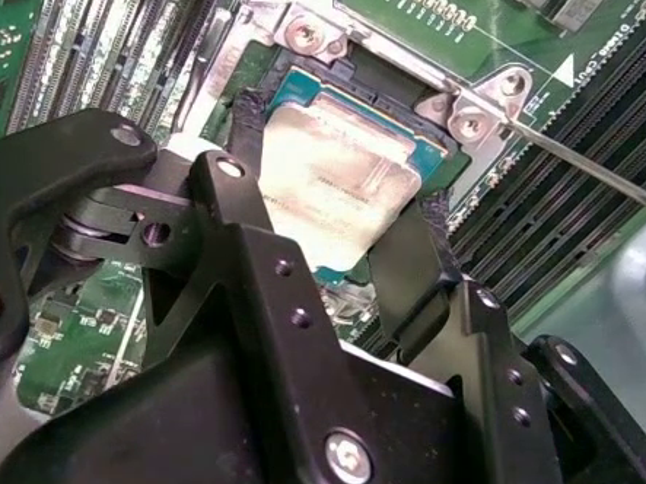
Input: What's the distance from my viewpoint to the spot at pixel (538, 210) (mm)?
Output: 165
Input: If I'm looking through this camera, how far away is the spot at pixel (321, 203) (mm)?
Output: 149
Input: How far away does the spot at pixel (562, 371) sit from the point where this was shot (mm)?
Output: 114
